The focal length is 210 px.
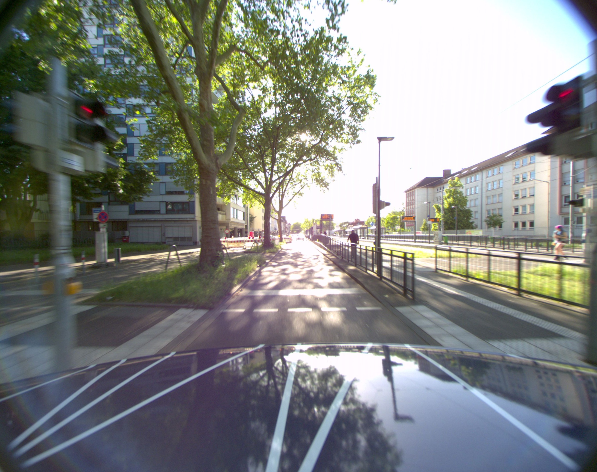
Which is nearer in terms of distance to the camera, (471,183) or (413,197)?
(471,183)

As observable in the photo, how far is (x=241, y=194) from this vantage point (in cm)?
3554

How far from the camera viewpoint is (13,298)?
5823 mm

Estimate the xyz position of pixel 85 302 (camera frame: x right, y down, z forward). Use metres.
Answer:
(-5.35, 1.60, 5.23)

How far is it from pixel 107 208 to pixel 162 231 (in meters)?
8.40

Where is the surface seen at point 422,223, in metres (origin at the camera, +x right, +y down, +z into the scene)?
(41.60, -5.12, 71.16)

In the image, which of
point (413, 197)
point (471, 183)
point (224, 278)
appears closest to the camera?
point (224, 278)

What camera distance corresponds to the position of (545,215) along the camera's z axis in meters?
38.7

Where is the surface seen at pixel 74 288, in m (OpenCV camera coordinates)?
(-7.31, 1.62, 6.81)

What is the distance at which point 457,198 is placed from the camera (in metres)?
48.8

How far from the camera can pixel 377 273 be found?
6.96 meters

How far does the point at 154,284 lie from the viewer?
590cm

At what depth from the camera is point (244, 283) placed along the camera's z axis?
22.9 ft

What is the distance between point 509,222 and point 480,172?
590 inches

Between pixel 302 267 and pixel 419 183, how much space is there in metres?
76.0

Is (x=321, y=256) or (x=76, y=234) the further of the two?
(x=76, y=234)

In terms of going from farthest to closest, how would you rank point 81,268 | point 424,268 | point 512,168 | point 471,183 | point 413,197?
1. point 413,197
2. point 471,183
3. point 512,168
4. point 81,268
5. point 424,268

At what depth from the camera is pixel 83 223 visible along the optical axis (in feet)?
98.6

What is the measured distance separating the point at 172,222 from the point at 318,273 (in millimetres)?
28623

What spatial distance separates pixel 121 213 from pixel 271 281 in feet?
109

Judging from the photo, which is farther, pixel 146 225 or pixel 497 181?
pixel 497 181

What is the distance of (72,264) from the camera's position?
11.7 meters

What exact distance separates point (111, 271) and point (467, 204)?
62057mm
